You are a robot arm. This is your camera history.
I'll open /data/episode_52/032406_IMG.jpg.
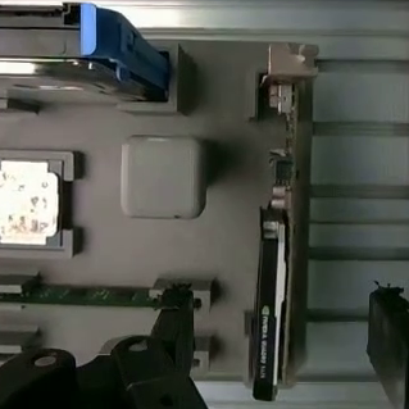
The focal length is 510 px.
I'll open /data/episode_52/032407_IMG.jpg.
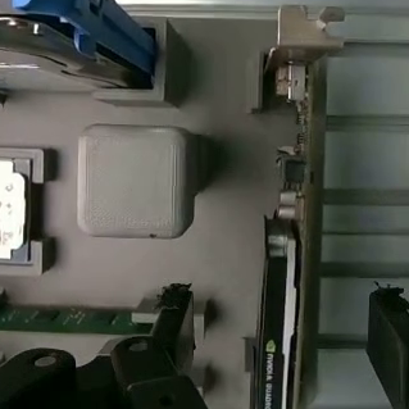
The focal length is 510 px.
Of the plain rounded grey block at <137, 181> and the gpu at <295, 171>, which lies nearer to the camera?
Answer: plain rounded grey block
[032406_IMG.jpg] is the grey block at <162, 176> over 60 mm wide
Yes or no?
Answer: No.
